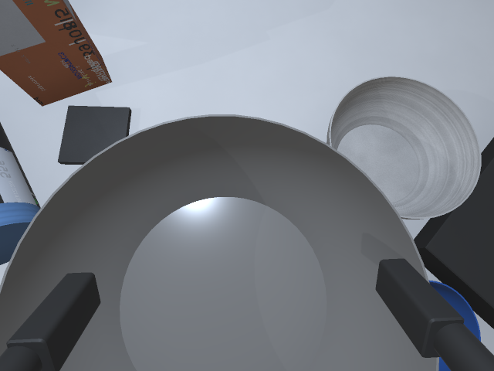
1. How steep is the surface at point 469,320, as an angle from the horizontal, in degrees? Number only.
87
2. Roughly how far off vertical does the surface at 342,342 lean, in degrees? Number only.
29
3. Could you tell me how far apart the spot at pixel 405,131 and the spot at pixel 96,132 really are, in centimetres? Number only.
26.6
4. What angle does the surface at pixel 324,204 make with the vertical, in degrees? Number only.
23
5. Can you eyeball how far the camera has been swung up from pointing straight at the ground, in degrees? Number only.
16
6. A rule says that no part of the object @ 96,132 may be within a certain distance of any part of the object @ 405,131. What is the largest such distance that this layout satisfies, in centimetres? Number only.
16.4
